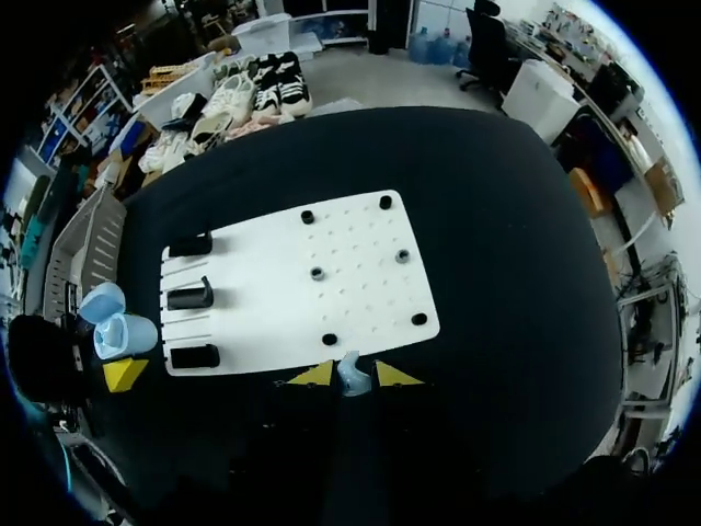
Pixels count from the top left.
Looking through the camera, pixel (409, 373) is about 19.7 cm away.
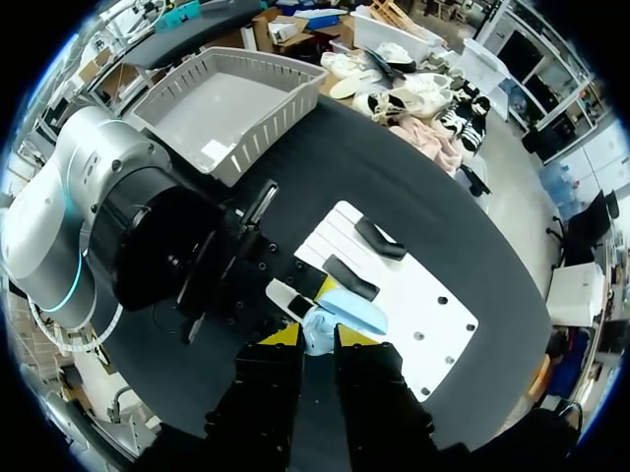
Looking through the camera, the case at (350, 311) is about 11.5 cm away.
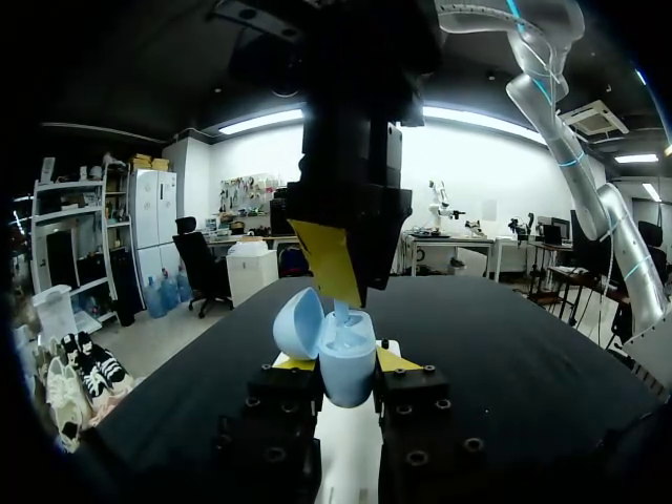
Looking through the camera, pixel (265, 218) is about 309.9 cm away.
